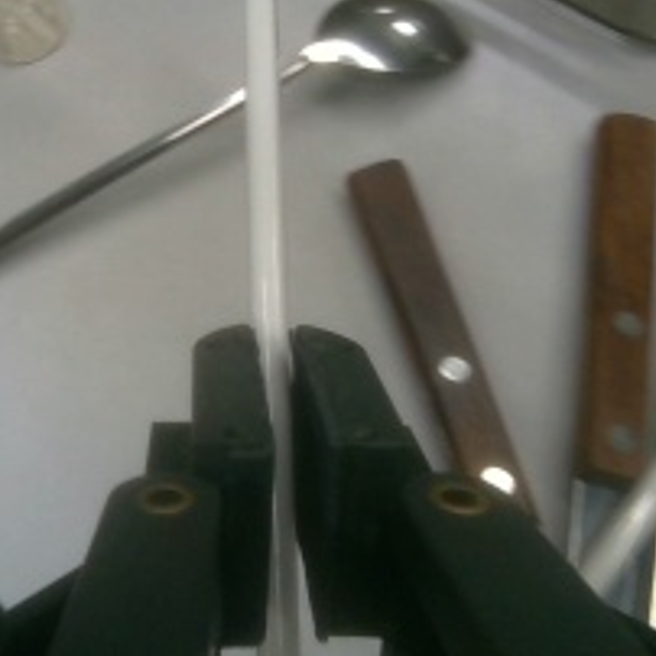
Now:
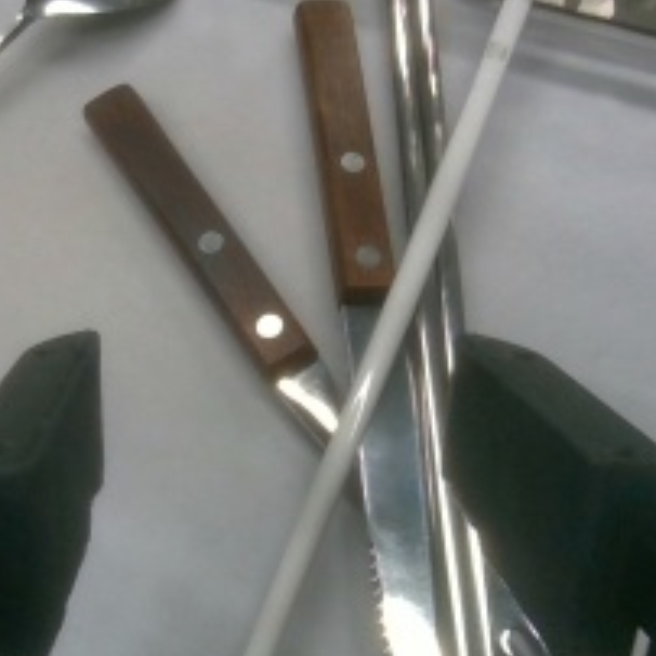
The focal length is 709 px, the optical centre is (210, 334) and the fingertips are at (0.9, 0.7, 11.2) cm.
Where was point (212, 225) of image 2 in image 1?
[460, 350]
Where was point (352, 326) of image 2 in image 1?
[587, 508]
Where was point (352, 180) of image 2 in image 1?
[622, 345]
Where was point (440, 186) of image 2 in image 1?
out of view
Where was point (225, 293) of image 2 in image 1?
[457, 427]
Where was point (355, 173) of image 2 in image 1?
[628, 338]
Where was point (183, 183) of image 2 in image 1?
[437, 292]
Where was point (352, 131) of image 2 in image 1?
[635, 285]
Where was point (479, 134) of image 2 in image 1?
out of view
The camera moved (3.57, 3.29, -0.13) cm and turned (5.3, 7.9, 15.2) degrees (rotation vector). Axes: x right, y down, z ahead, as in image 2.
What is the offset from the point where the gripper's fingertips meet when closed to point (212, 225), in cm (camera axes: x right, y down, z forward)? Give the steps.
Same point in image 1: (460, 350)
Lens distortion: small
Without the rotation = (460, 350) rotated by (-5.3, -7.9, -15.2) degrees = (360, 362)
Disparity in x = 360 - 212 = 148 px
Pixels from centre = 360 - 210 = 150 px
Depth = (focal length * move right - pixels from centre * move ahead) / disparity = (709 * 3.57 - 150 * (-0.13)) / 148 = (2531.13 - (-19.5)) / 148 = 2550.63 / 148 = 17.2 cm
Right of the camera = (x - centre x) * depth / focal length = (212 - 210) * 17.2 / 709 = 0.0 cm
Down from the camera = (y - centre y) * depth / focal length = (225 - 334) * 17.2 / 709 = -2.6 cm
Offset = (right, down, depth) - fingertips = (0.0, -2.6, 17.2) - (0.9, 0.7, 11.2) = (-0.9, -3.3, 6.0) cm
Between the fingers? no
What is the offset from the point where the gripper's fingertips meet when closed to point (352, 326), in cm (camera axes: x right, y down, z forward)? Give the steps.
Same point in image 1: (587, 508)
Lens distortion: small
Without the rotation = (587, 508) rotated by (-5.3, -7.9, -15.2) degrees = (515, 476)
Disparity in x = 515 - 352 = 163 px
Pixels from centre = 515 - 210 = 305 px
Depth = (focal length * move right - pixels from centre * move ahead) / disparity = (709 * 3.57 - 305 * (-0.13)) / 163 = (2531.13 - (-39.65)) / 163 = 2570.78 / 163 = 15.8 cm
Right of the camera = (x - centre x) * depth / focal length = (352 - 210) * 15.8 / 709 = 3.2 cm
Down from the camera = (y - centre y) * depth / focal length = (326 - 334) * 15.8 / 709 = -0.2 cm
Offset = (right, down, depth) - fingertips = (3.2, -0.2, 15.8) - (0.9, 0.7, 11.2) = (2.3, -0.9, 4.6) cm
Between the fingers? no
